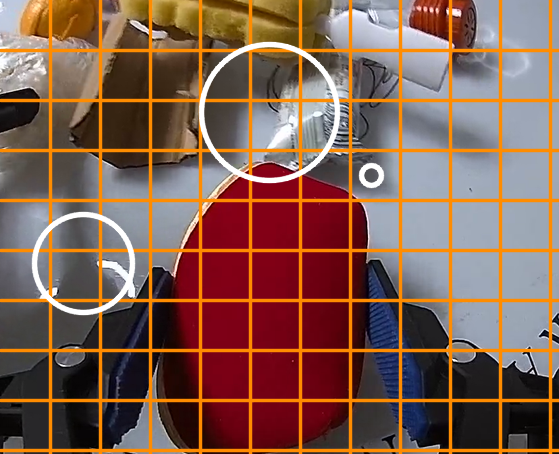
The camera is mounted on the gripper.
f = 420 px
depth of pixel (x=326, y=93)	0.170 metres.
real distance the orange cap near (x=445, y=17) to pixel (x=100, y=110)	0.188 metres.
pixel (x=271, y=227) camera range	0.112 metres.
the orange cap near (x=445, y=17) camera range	0.189 metres.
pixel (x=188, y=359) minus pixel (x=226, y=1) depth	-0.063 metres.
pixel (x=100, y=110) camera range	0.187 metres.
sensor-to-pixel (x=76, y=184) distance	0.191 metres.
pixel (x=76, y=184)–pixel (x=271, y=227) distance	0.129 metres.
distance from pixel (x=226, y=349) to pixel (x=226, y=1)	0.147 metres.
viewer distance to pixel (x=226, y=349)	0.102 metres.
